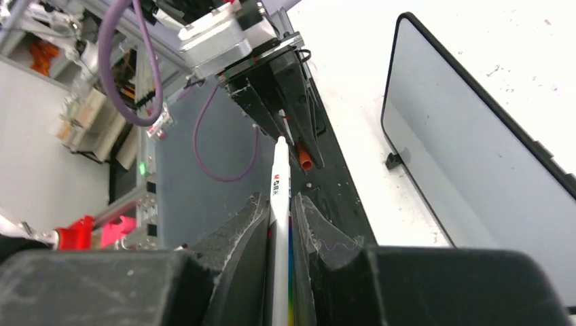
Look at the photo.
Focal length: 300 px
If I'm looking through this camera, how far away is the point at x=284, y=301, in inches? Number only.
3.7
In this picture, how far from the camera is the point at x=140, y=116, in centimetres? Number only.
96.4
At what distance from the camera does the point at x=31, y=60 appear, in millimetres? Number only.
2416
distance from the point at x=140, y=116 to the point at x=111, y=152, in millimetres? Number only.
1857
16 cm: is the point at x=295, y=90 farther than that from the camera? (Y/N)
Y
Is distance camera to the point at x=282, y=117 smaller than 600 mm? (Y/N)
Y
